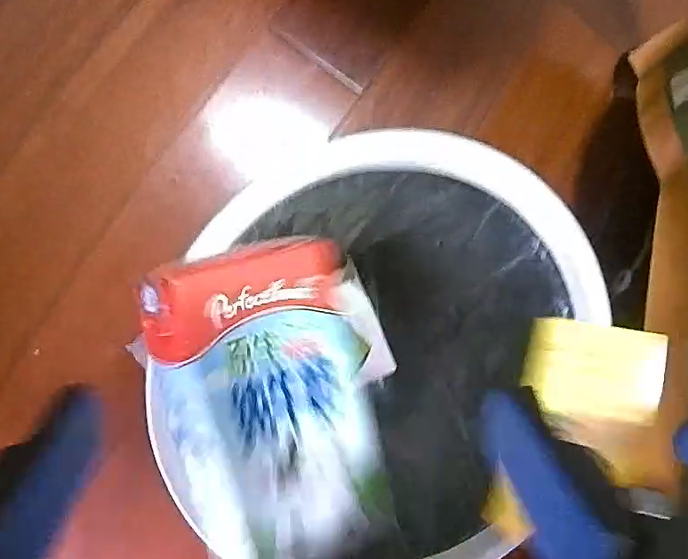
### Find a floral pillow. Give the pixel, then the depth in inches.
I'd need a view that shows the floral pillow, and this one doesn't.

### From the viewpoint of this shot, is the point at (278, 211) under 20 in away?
yes

